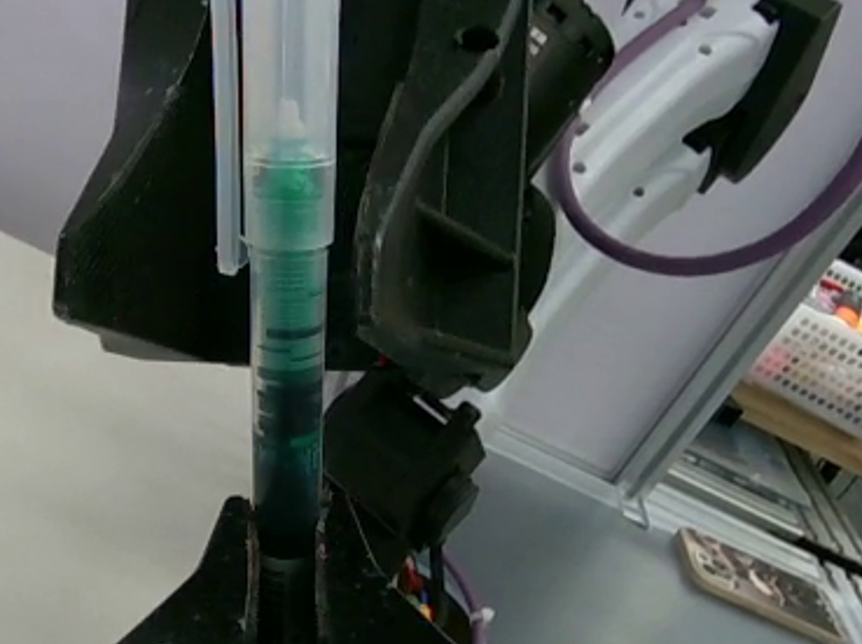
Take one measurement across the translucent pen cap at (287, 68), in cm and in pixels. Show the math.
Real span ≈ 1.1 cm
Endpoints: (240, 68), (336, 70)
Span in pixels = √((336 - 240)² + (70 - 68)²) = 96 px
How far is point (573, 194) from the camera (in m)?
0.382
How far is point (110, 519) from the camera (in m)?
0.536
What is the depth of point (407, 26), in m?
0.193
